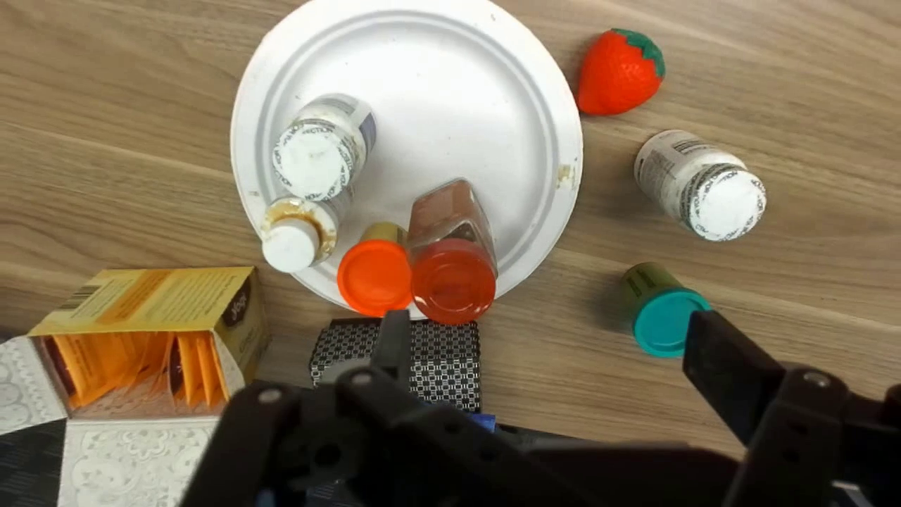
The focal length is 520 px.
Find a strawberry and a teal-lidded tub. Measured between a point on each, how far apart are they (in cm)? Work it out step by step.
Strawberry: pixel (618, 76), depth ≈ 28.2 cm
Teal-lidded tub: pixel (665, 320), depth ≈ 33.8 cm
Gap in the image plane ≈ 14.8 cm
Depth gap = 33.8 − 28.2 = 5.6 cm
Total distance = √(gap in the image plane² + depth gap²) = √(14.8² + 5.6²) = 15.8 cm
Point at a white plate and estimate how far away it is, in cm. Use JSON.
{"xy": [436, 85], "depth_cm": 32.0}
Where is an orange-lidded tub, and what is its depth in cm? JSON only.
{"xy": [374, 278], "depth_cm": 31.9}
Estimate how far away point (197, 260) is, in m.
0.374
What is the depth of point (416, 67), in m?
0.315
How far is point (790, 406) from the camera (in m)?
0.099
